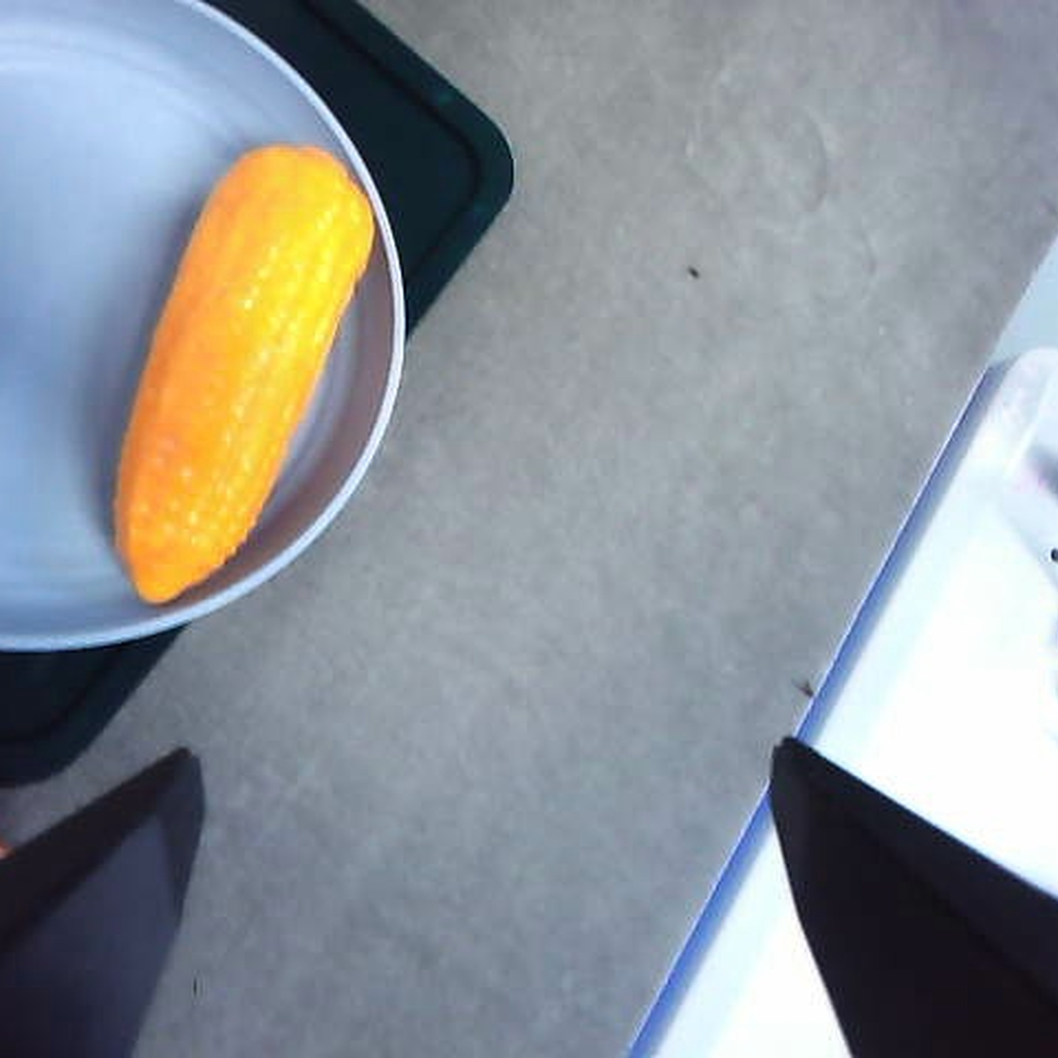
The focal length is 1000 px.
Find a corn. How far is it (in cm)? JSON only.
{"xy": [281, 243], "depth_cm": 27.5}
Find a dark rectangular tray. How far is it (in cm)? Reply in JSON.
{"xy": [5, 717], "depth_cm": 28.5}
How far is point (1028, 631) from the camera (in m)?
0.406
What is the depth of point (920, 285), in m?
0.417
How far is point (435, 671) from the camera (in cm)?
33.1
